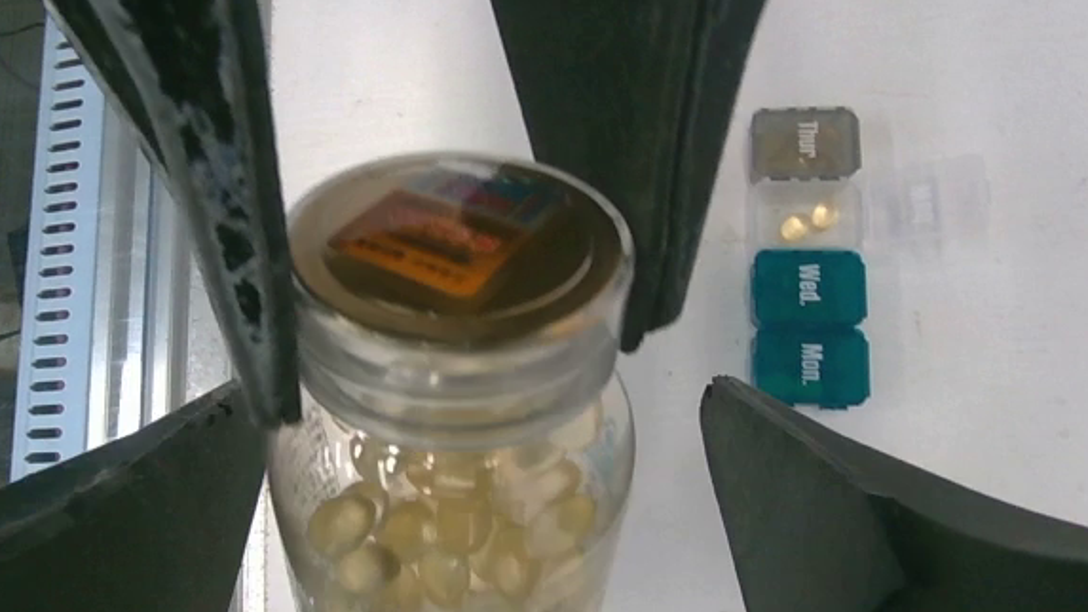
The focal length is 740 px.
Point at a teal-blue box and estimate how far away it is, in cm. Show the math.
Pixel: (798, 286)
Opposite edges: (750, 287), (864, 287)
Size in the image = 864 - 750 = 114 px
Physical size ≈ 4.1 cm
Distance from the camera = focal length × physical size / size in the image = 740 × 4.1 / 114 = 26.6 cm
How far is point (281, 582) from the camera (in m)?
0.31
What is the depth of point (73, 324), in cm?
34.6
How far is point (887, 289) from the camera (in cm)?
28.8
